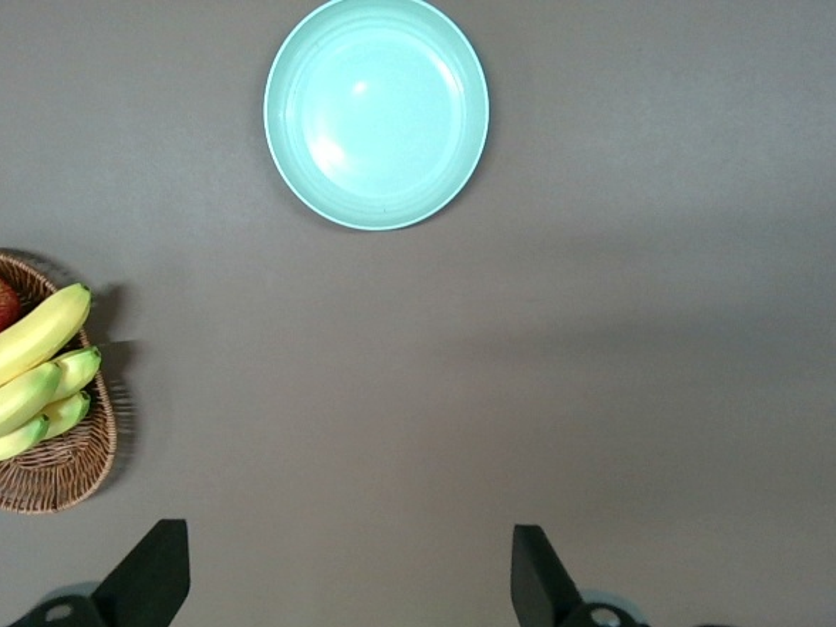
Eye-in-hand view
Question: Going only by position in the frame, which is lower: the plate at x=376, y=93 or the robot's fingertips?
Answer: In the frame, the robot's fingertips appear lower than the plate at x=376, y=93.

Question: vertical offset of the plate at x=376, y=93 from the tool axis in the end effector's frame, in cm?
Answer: The up/down move of the end effector in its own frame that lines it up with the plate at x=376, y=93 is 26.3 cm up.

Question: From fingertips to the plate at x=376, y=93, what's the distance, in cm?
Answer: The fingertips are 44.5 cm from the plate at x=376, y=93.

